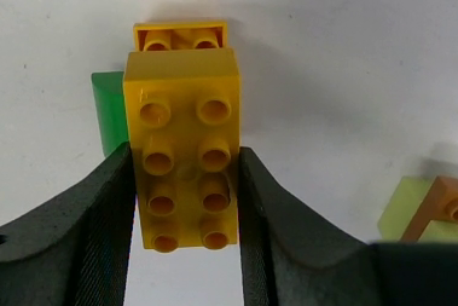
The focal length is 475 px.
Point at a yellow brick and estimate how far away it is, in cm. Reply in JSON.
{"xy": [185, 168], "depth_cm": 13.5}
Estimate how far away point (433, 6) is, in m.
0.178
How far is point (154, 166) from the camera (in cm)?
13.1
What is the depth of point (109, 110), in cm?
15.7
